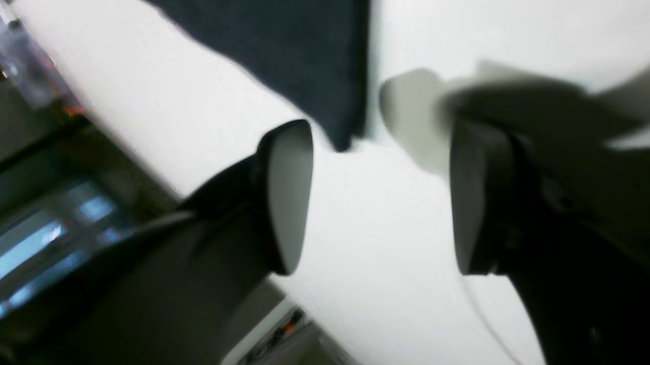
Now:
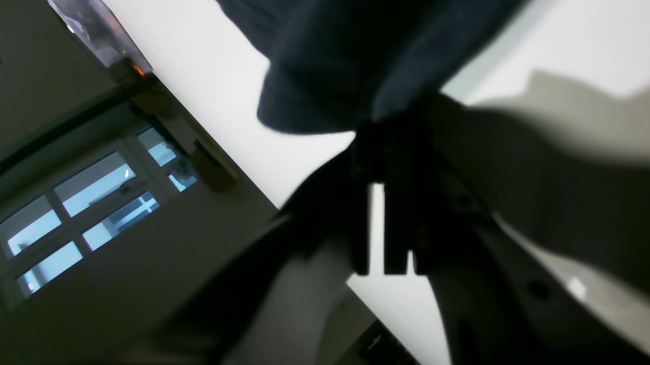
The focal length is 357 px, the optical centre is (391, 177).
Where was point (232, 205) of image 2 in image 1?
hidden
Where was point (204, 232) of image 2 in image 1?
hidden
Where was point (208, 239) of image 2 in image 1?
hidden
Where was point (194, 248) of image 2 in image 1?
hidden
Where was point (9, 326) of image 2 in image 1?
out of view
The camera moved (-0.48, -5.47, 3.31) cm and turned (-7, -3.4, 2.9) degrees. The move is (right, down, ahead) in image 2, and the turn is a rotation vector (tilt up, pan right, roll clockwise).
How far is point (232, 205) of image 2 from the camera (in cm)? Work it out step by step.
Match in image 1: hidden, so can't triangulate
Estimated depth ≈ 219.3 cm
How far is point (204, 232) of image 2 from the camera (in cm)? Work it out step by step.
Match in image 1: hidden, so can't triangulate
Estimated depth ≈ 213.3 cm
